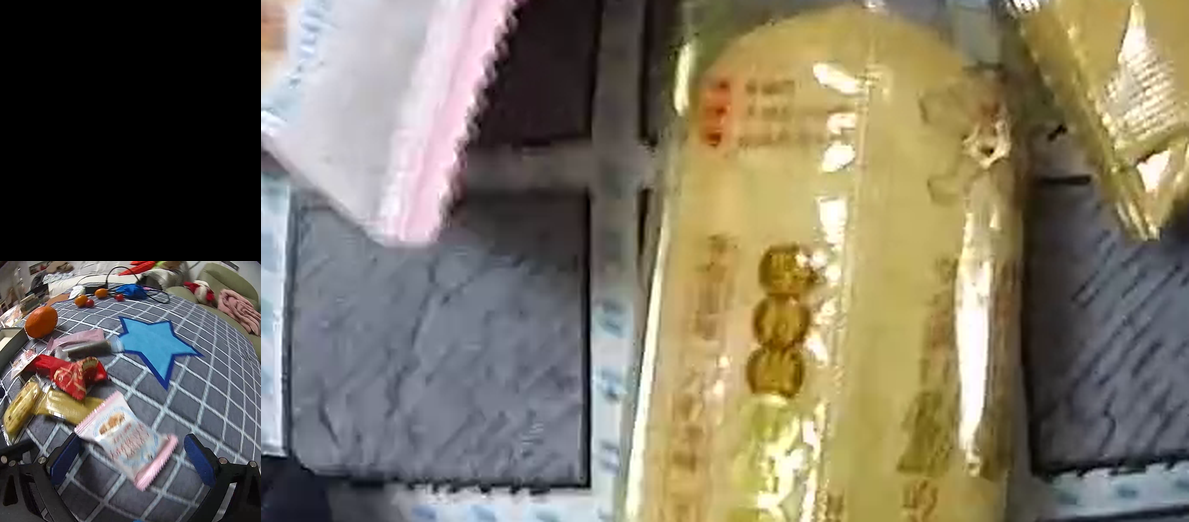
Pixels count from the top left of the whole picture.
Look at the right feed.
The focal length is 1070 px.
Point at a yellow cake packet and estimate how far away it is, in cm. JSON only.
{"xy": [818, 368], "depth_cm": 10.1}
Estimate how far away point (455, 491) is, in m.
0.110
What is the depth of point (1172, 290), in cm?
11.6
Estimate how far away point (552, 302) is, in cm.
11.6
